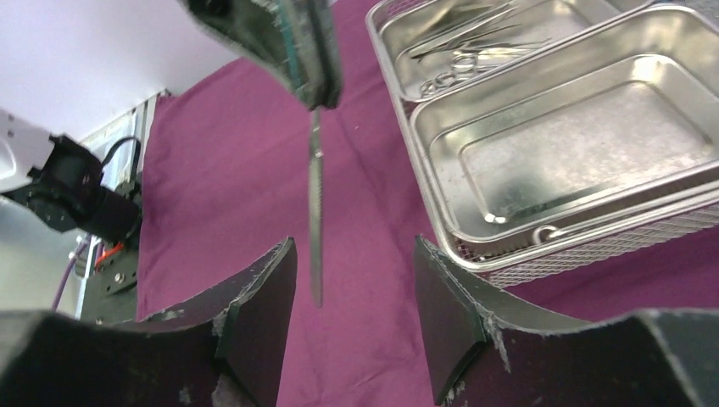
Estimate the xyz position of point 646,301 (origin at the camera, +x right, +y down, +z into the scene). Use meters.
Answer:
(0.194, 0.065, 0.244)

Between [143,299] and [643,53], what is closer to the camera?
[643,53]

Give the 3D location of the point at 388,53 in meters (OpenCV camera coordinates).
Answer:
(0.037, -0.180, 0.435)

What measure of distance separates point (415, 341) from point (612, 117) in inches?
10.20

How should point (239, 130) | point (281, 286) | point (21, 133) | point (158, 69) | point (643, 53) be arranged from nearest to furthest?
point (281, 286)
point (643, 53)
point (21, 133)
point (239, 130)
point (158, 69)

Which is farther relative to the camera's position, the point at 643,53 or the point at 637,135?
the point at 643,53

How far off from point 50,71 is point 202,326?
78.7 centimetres

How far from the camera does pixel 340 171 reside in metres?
0.41

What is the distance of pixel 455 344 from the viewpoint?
88 mm

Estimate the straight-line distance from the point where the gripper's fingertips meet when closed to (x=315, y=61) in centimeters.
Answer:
7.1

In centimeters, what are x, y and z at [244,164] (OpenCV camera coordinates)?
(-15.0, -5.4, 48.6)

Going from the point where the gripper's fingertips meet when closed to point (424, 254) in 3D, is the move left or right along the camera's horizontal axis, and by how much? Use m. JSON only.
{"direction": "right", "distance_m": 0.025}

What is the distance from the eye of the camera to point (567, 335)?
1.66 inches

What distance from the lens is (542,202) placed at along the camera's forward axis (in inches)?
11.97

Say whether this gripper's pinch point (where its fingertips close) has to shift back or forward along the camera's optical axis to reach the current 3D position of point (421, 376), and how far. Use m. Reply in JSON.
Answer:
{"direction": "forward", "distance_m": 0.124}

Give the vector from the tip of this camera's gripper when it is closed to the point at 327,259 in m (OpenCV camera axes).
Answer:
(-0.028, 0.036, 0.211)

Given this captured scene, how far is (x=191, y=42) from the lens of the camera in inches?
25.45

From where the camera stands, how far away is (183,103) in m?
0.63

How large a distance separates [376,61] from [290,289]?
0.42m

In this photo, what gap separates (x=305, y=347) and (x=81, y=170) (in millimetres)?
332

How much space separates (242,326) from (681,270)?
0.30 metres

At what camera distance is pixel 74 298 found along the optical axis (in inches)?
18.92

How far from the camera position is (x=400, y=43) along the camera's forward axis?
45.5cm

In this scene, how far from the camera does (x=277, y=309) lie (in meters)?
0.11

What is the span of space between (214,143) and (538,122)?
1.404 ft

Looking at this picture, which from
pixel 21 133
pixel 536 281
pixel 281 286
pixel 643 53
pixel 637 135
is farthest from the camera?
pixel 21 133

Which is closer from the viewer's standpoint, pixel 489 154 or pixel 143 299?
pixel 489 154
